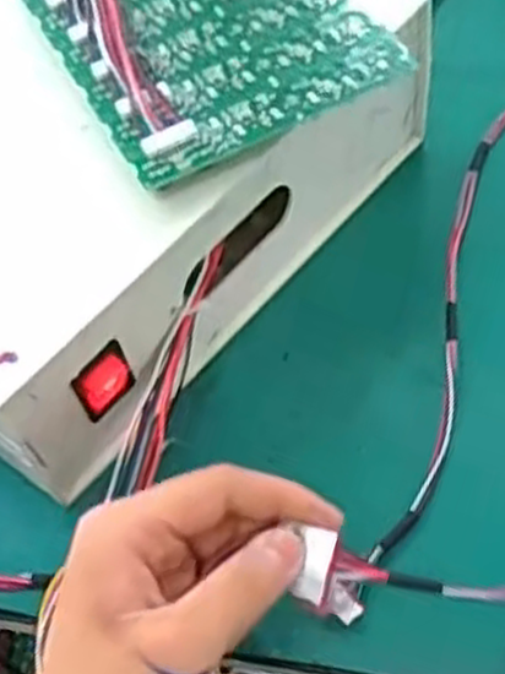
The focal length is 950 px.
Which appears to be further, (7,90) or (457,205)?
(457,205)

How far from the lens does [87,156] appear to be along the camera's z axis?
39.8cm

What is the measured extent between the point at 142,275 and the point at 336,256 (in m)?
0.120

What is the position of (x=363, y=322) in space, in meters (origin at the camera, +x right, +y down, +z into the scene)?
(0.051, -0.006, 0.434)

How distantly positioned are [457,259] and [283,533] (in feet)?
0.600

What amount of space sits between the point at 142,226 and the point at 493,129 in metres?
0.206

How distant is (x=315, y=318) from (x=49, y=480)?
0.138m

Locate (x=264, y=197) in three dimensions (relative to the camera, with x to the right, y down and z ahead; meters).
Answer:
(0.006, -0.056, 0.415)

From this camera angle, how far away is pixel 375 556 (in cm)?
37.1

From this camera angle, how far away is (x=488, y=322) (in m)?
0.427

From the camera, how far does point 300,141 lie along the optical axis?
1.374 feet

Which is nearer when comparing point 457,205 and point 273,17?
point 273,17

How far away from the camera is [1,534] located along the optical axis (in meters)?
0.414

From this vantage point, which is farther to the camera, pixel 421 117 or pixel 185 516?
pixel 421 117

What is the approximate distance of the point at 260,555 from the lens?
12.15 inches

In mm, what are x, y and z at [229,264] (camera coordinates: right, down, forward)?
(-9, -30, 422)

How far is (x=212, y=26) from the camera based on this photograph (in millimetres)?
416

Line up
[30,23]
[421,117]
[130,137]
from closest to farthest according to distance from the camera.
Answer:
[130,137] → [30,23] → [421,117]

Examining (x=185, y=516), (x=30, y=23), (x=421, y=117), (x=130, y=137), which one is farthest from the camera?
(x=421, y=117)

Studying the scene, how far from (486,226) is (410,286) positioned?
0.168 feet

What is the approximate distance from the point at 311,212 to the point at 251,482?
0.563 feet

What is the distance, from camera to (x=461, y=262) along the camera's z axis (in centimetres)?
44.6

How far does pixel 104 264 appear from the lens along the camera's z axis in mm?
371
